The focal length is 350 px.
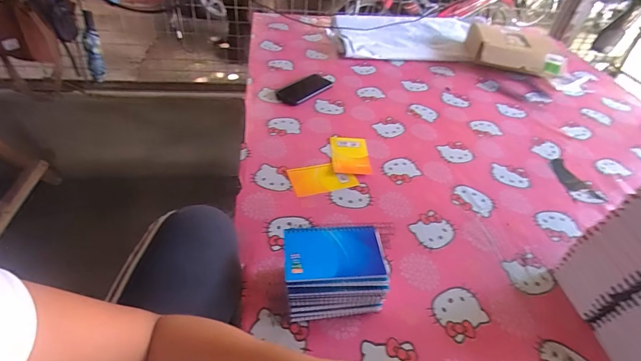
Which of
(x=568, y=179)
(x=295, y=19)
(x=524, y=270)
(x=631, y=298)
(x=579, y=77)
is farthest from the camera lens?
(x=295, y=19)

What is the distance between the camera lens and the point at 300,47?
120.2cm

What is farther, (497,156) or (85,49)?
(85,49)

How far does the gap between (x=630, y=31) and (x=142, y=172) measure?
245.3cm

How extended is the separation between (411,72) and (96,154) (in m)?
1.476

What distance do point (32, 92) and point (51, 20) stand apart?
1.227ft

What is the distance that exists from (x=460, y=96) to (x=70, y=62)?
152.0 centimetres

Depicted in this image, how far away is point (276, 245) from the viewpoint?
593 mm

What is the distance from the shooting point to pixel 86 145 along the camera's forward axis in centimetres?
161.5

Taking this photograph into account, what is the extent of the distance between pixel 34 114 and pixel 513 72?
1.869 metres

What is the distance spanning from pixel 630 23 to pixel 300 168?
187.4 cm

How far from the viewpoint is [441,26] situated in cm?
142.6

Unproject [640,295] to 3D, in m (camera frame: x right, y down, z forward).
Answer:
(0.413, 0.149, 0.457)

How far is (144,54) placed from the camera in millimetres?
1647

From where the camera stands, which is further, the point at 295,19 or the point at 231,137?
the point at 231,137

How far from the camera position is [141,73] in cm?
177.5

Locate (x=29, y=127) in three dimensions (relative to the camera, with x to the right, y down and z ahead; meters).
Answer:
(-1.257, -0.229, 1.532)

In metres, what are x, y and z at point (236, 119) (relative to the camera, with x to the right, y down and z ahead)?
(-0.382, -0.280, 1.619)

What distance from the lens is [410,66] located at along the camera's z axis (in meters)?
1.139

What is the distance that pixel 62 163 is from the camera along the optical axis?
1728 millimetres

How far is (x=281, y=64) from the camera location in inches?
42.20

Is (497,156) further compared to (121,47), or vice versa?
(121,47)

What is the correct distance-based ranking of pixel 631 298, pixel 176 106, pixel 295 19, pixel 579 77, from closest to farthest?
pixel 631 298 → pixel 579 77 → pixel 295 19 → pixel 176 106
